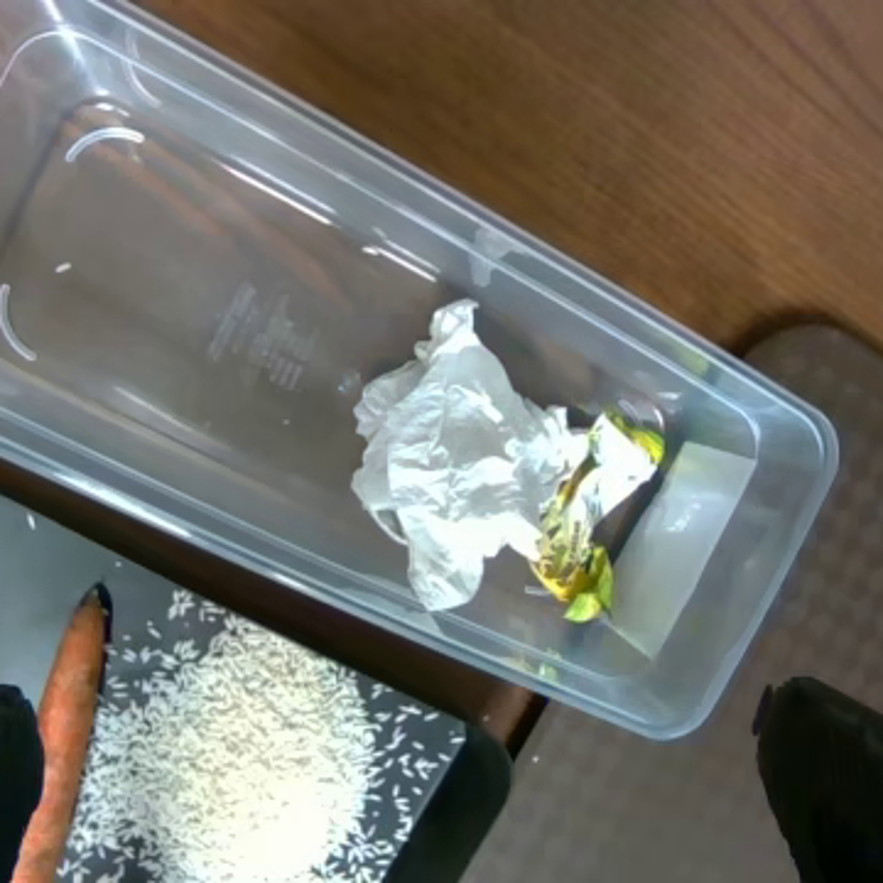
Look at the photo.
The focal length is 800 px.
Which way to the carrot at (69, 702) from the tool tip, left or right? left
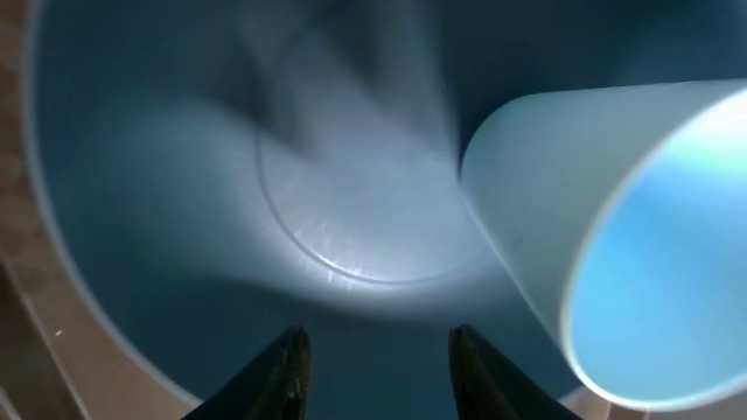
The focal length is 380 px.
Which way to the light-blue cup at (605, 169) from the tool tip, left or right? right
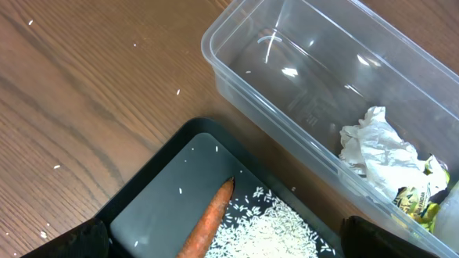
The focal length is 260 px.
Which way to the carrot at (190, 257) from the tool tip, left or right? left
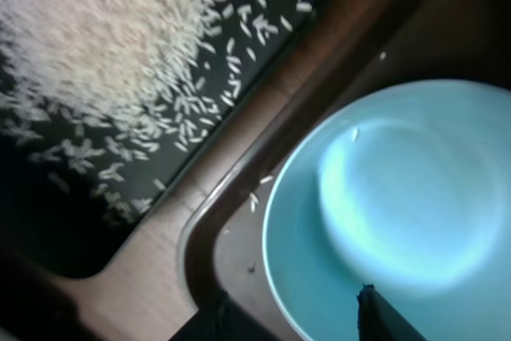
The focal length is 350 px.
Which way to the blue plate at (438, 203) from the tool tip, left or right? right
